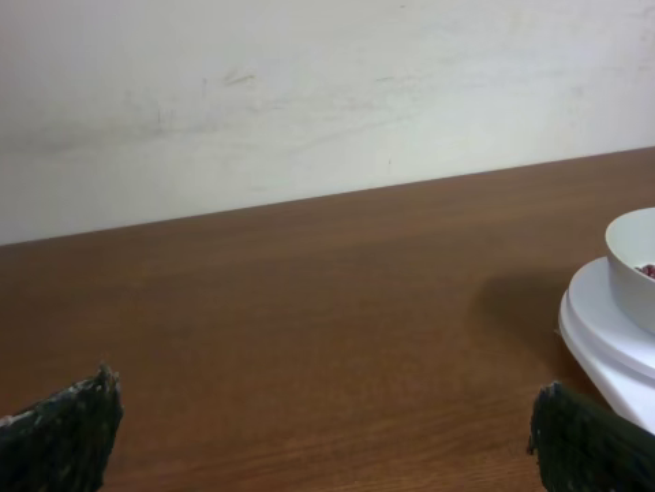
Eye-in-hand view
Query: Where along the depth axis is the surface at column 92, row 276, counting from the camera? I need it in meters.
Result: About 0.511 meters.
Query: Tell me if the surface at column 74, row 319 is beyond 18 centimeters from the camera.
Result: Yes.
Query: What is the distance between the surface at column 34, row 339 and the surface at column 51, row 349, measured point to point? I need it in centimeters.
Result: About 3.0 centimeters.
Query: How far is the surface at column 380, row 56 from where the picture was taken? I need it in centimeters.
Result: About 55.3 centimeters.
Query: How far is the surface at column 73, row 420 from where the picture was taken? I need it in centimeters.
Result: About 7.8 centimeters.
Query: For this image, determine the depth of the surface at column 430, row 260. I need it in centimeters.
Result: About 45.4 centimeters.
